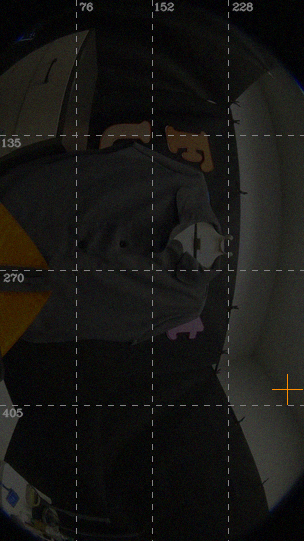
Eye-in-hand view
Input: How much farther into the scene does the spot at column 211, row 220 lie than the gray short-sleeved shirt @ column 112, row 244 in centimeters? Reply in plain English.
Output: The gap is 8.1 centimeters.
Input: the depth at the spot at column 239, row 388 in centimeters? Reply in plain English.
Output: That's 144.8 centimeters.
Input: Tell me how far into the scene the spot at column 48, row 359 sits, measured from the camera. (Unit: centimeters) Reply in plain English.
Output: Roughly 107.7 centimeters.
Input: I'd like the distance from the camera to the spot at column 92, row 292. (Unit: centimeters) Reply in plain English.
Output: 39.4 centimeters or so.
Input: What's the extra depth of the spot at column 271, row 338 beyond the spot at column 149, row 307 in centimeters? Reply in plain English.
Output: That's about 135.3 centimeters.
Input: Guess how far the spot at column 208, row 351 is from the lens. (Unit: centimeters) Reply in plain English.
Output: Approximately 139.8 centimeters.
